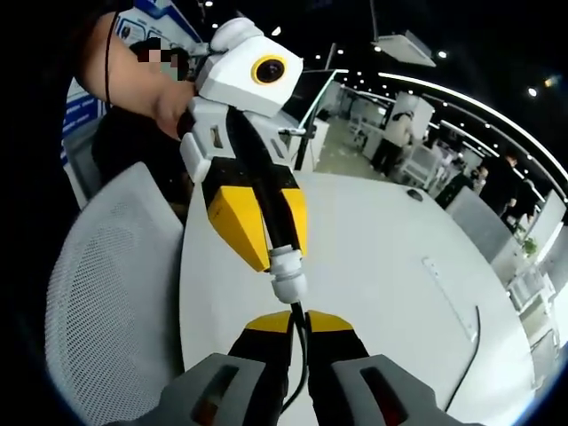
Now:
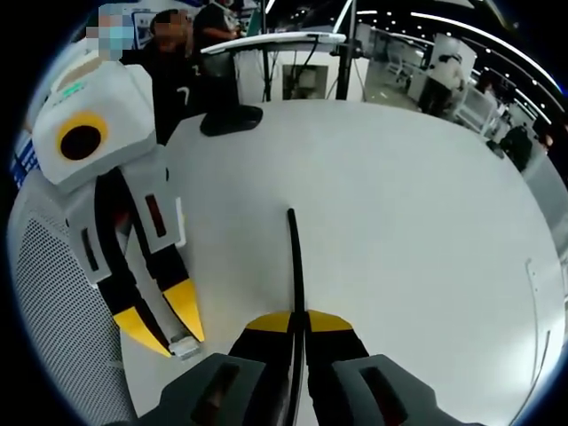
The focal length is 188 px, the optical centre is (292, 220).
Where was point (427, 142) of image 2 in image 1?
[346, 195]
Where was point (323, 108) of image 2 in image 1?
hidden
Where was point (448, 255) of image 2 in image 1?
[344, 243]
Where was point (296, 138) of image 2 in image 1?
hidden
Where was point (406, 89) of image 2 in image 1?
[362, 147]
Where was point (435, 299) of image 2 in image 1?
[335, 257]
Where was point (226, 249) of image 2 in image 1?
hidden
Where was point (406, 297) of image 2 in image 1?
[320, 254]
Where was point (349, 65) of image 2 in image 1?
[306, 144]
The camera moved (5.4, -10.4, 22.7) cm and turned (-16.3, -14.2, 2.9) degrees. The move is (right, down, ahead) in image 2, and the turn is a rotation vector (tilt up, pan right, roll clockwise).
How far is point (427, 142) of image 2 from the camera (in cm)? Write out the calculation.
Same point in image 1: (346, 195)
Lens distortion: too large to triangulate
Estimated depth ≈ 26.0 cm
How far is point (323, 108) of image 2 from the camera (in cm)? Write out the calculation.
Same point in image 1: hidden, so can't triangulate
Estimated depth ≈ 29.5 cm
